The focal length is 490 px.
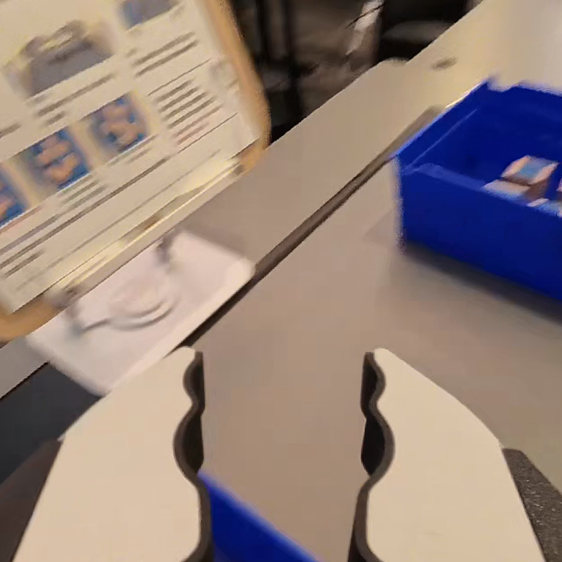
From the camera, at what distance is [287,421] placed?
43.0 cm

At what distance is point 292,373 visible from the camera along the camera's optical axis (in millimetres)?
472

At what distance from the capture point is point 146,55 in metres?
0.434

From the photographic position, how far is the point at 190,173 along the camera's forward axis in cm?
46.1

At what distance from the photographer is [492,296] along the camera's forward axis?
517 millimetres

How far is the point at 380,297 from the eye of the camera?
0.536 meters

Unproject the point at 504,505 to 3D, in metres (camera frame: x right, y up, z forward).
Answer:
(0.037, -0.037, 0.074)

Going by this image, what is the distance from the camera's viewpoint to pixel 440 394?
105 millimetres

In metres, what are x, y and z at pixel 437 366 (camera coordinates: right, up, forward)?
(0.150, -0.087, 0.458)

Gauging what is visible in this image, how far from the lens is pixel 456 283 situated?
1.768 feet

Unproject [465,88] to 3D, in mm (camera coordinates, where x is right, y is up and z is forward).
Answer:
(297, 288, 865)

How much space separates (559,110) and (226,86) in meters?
0.385

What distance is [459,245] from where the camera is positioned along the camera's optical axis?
0.548 m
